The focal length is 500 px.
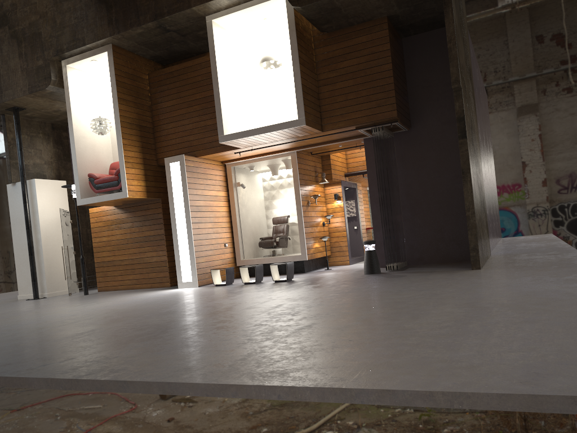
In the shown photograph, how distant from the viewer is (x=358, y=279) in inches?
370

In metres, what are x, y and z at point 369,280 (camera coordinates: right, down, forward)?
(1.46, 0.70, 8.96)

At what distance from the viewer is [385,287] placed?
769cm

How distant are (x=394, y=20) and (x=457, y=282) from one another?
230 inches

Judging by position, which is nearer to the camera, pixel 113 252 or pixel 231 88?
pixel 231 88

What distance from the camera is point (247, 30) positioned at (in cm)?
1120

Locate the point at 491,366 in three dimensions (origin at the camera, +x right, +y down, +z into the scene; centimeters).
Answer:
(124, 76, 305)

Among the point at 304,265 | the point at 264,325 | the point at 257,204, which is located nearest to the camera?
the point at 264,325

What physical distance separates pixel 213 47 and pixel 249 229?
488 centimetres

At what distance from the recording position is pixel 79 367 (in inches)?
167

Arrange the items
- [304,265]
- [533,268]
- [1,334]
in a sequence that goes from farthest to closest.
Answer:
1. [304,265]
2. [533,268]
3. [1,334]

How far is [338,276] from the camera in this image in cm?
1045

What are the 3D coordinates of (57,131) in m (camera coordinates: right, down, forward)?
(-6.98, -3.32, 15.10)

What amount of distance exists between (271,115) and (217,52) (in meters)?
1.99

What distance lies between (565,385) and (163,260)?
10.9 metres

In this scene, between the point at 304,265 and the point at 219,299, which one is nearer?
the point at 219,299

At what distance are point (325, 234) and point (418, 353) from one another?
395 inches

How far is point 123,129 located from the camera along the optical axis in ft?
37.6

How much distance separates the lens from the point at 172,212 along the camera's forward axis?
11.7 metres

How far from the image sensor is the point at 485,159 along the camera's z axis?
14.8 m

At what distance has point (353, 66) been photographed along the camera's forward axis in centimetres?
1021

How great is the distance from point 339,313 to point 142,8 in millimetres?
8467

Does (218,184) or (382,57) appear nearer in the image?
(382,57)
